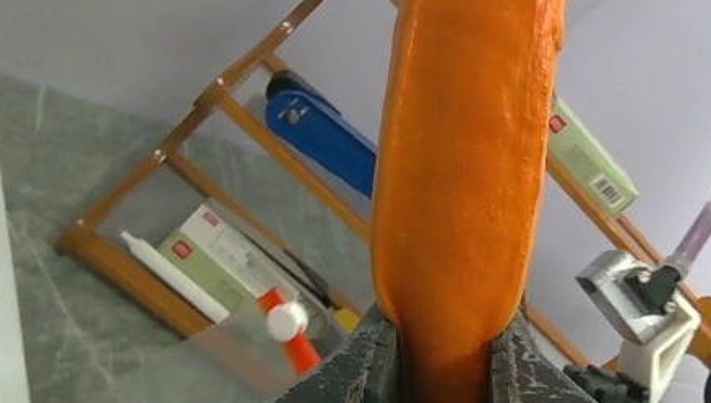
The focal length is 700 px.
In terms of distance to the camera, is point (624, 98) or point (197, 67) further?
point (624, 98)

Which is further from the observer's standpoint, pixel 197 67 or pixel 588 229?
pixel 588 229

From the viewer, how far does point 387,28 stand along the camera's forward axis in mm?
788

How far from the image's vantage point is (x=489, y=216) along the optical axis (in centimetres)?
11.0

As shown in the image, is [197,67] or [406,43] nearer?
[406,43]

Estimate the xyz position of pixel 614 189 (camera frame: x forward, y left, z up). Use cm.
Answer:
(56.6, -21.9, 1.1)

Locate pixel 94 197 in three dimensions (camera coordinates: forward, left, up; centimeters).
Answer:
(61.2, 20.6, 0.2)

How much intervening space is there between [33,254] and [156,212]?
0.112 metres

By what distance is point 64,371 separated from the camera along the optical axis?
0.477 metres

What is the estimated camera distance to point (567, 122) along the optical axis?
21.74 inches

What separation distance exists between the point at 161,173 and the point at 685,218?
0.591 m

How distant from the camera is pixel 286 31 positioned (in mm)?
591

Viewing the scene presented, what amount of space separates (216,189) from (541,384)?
0.627 meters

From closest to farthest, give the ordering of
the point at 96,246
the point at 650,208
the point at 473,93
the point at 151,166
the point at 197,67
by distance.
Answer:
the point at 473,93
the point at 96,246
the point at 151,166
the point at 197,67
the point at 650,208

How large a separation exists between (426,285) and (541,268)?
83.3cm

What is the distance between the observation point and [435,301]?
11.2 centimetres

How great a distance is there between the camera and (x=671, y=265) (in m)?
0.294

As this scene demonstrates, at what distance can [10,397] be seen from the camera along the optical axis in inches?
10.52

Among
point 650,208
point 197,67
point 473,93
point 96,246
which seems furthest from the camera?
point 650,208

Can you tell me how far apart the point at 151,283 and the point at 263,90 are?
0.171 meters

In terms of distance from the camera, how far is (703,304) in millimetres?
650

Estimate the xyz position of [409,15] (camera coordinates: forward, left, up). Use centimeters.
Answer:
(11.2, -0.9, 2.9)

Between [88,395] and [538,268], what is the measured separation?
598mm
